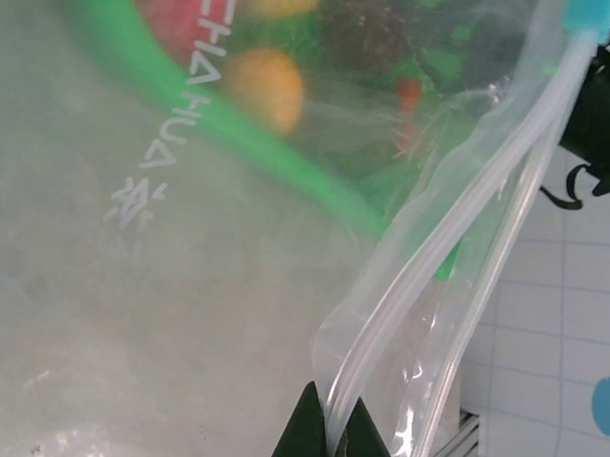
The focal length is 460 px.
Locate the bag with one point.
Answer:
(184, 256)

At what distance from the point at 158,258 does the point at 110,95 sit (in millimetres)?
96

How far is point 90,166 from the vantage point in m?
0.252

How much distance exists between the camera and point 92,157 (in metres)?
0.252

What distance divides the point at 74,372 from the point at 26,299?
0.048 meters

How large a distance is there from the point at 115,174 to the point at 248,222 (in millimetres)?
102

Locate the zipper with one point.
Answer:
(447, 234)

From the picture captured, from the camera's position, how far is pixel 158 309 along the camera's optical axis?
28.4 cm

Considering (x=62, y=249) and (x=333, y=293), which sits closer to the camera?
(x=62, y=249)

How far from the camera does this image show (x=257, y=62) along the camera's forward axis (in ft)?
1.081

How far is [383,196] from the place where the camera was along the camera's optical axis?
0.385 m

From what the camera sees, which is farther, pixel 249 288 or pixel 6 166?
pixel 249 288

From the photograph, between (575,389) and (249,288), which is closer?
(249,288)

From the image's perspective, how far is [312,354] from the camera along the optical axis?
389 mm

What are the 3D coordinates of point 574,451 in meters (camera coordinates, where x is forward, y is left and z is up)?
(0.625, -0.386, -0.320)

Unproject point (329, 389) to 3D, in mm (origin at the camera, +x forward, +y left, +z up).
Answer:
(85, -5, -30)

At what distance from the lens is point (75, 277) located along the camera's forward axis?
0.247 meters

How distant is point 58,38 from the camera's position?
0.238 metres

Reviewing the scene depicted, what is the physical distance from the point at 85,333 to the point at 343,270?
0.768 ft
